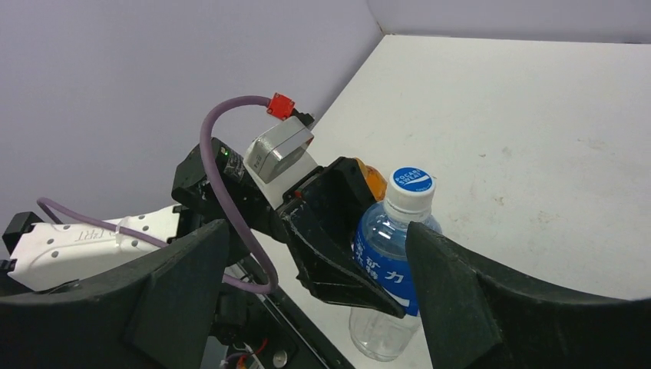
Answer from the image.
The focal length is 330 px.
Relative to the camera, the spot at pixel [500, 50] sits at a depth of 70cm.
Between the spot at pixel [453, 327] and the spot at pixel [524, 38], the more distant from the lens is the spot at pixel [524, 38].
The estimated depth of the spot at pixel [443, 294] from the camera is 10cm.
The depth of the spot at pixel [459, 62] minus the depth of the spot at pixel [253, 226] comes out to 40cm.
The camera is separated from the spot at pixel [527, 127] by 58cm.
